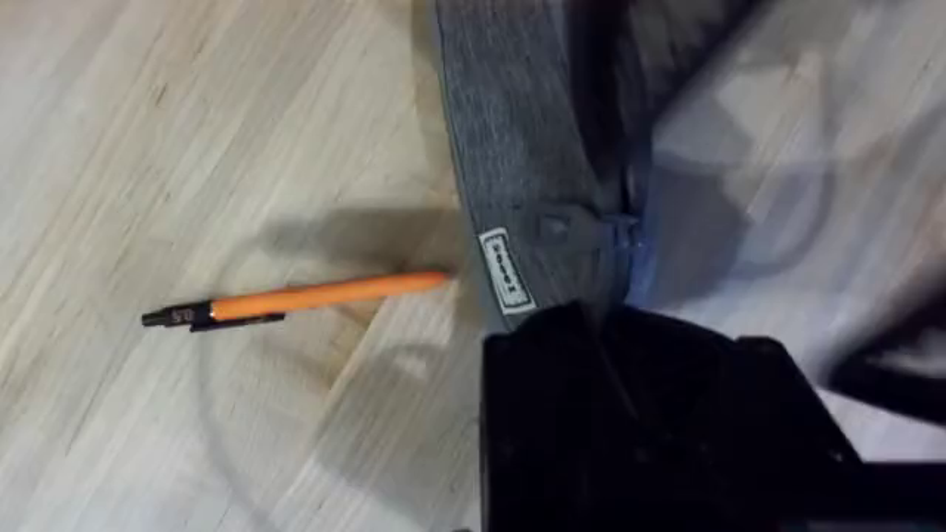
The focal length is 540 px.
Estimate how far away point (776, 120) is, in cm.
28.7
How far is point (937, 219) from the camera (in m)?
0.29
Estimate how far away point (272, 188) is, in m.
0.27
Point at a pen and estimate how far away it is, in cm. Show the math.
Pixel: (212, 315)
Opposite edges: (144, 325), (445, 280)
Size in pixels = √((445 − 144)² + (325 − 280)²) = 304 px
Physical size ≈ 14.5 cm
Depth = focal length × physical size ÷ size in pixels = 540 × 14.5 ÷ 304 = 25.8 cm
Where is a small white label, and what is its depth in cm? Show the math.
Pixel: (513, 296)
Opposite edges: (490, 229), (520, 312)
Size in pixels = √((520 − 490)² + (312 − 229)²) = 88 px
Physical size ≈ 3.4 cm
Depth = focal length × physical size ÷ size in pixels = 540 × 3.4 ÷ 88 = 20.9 cm
